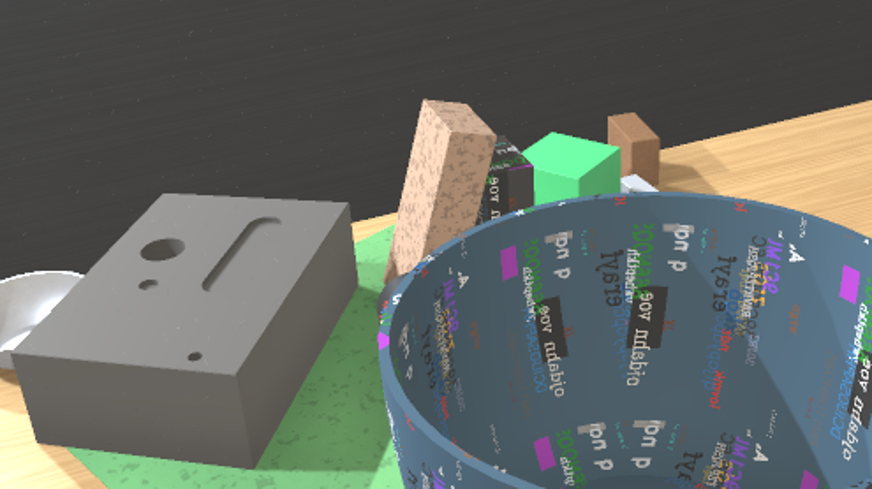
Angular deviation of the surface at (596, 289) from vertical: 6 deg
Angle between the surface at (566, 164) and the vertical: 90 deg
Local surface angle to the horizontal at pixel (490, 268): 87 deg
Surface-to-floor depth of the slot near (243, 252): 0.4 centimeters
